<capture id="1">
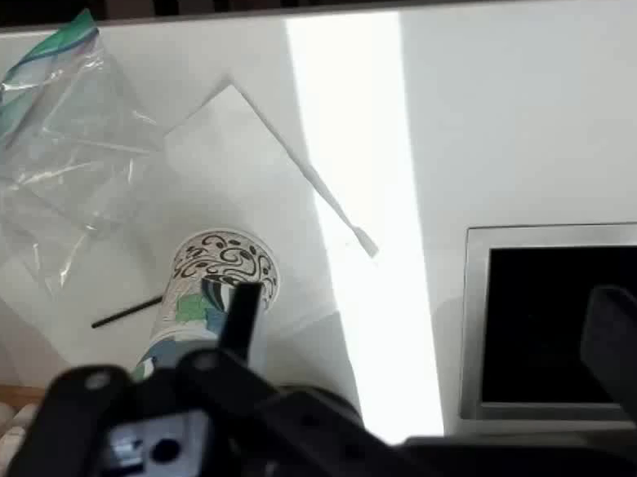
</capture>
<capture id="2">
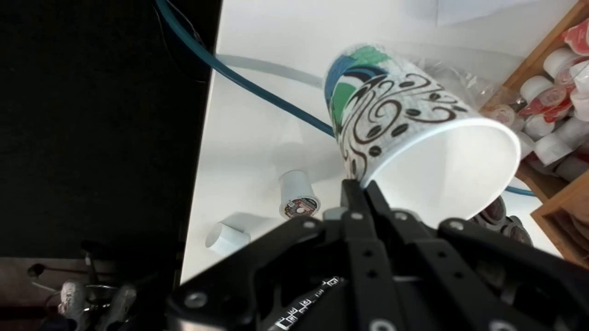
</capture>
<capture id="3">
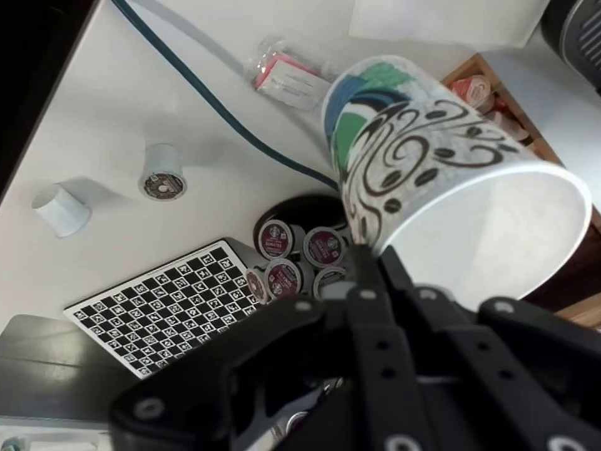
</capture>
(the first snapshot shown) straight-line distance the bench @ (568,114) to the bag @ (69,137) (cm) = 35
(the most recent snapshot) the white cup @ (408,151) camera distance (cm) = 16
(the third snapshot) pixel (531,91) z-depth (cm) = 53
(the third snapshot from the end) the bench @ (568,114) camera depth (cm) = 39
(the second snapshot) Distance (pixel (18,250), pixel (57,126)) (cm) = 95
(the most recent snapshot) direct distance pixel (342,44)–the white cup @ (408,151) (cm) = 31
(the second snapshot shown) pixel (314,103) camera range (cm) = 36
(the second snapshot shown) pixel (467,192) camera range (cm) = 20
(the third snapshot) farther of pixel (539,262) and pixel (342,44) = pixel (342,44)
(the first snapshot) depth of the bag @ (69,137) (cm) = 43
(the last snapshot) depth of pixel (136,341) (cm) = 77
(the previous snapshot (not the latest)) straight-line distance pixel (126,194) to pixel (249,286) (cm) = 174
